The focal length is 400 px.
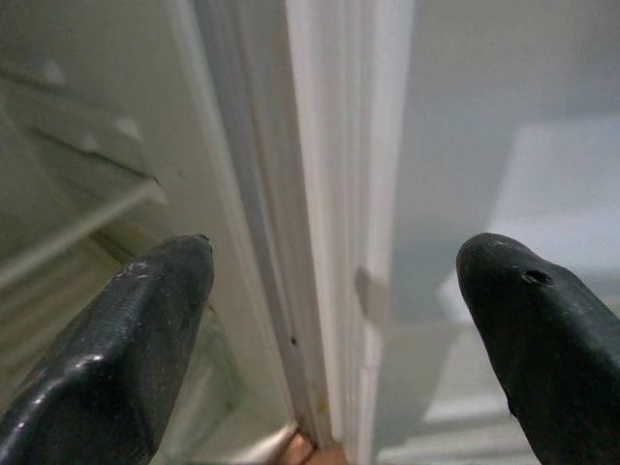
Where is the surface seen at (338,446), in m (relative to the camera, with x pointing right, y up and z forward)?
(0.040, -0.322, 0.583)

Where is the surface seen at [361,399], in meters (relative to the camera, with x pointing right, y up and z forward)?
(0.040, -0.134, 0.310)

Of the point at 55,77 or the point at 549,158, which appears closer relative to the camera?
the point at 549,158

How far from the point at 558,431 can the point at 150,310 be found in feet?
0.23

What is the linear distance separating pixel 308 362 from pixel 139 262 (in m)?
0.36

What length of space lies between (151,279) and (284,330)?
31.9 cm

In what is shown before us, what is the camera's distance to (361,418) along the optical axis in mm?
334

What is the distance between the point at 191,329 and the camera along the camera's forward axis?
8.5cm

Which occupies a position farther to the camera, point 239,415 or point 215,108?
point 239,415

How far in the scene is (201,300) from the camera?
93mm

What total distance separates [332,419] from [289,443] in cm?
12.8

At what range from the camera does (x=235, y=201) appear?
270 mm

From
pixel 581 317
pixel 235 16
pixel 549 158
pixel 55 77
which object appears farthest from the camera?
pixel 55 77

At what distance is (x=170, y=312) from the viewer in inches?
2.84

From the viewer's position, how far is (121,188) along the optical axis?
0.36 metres

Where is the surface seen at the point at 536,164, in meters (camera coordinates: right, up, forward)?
(0.136, 0.041, 0.236)

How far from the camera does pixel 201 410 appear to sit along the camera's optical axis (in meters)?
0.52

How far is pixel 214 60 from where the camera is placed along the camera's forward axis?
0.20 metres

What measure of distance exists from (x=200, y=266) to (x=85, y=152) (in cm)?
34.1

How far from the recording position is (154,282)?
69 millimetres

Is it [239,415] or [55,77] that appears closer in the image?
[55,77]

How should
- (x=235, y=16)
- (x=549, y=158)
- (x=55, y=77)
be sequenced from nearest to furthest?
(x=235, y=16) → (x=549, y=158) → (x=55, y=77)
